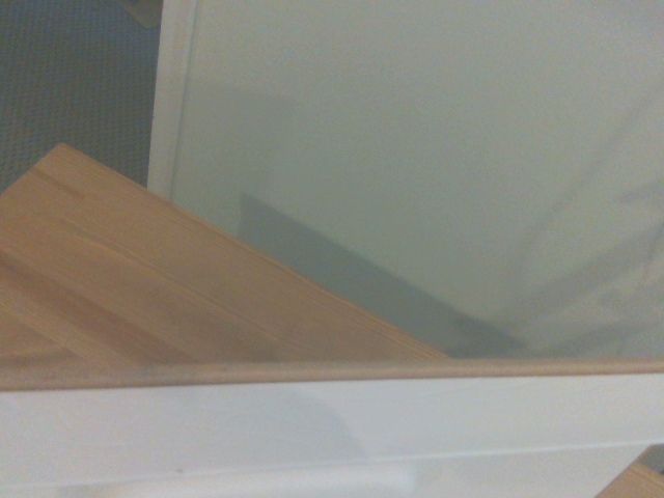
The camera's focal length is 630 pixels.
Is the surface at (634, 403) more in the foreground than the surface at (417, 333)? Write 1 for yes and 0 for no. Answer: 1
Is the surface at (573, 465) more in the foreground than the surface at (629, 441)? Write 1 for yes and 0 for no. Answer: 0
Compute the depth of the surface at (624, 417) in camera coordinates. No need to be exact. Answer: approximately 10 in
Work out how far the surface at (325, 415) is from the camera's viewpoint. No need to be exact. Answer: approximately 9 in
